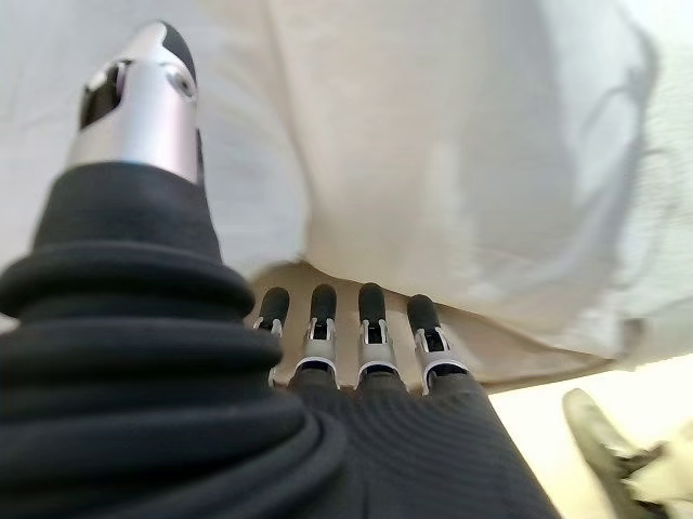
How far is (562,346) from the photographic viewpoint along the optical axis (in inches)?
13.27

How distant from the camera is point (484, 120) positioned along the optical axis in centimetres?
24.2

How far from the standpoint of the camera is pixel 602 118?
0.783ft

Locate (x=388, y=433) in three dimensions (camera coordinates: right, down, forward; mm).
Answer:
(15, 36, 68)

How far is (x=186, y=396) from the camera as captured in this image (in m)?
0.053

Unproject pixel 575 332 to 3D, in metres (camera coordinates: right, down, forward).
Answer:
(0.263, 0.070, 0.326)

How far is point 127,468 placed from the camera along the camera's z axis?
0.145ft

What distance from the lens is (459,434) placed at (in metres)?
0.071

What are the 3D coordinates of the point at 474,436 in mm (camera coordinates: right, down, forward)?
(35, 38, 71)

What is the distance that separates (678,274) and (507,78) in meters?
0.262

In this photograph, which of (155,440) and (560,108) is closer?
(155,440)

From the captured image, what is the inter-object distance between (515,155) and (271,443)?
27.6cm

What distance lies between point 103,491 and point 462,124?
278 millimetres

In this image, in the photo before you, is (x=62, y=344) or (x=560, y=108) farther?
(x=560, y=108)

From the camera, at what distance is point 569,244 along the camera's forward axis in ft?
0.870

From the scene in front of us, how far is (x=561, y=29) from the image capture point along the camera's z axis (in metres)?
0.231

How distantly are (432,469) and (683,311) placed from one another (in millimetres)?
433

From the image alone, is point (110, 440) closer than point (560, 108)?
Yes

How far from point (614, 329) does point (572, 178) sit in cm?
18.8

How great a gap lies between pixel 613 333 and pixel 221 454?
0.428 meters

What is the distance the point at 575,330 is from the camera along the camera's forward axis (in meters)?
0.324
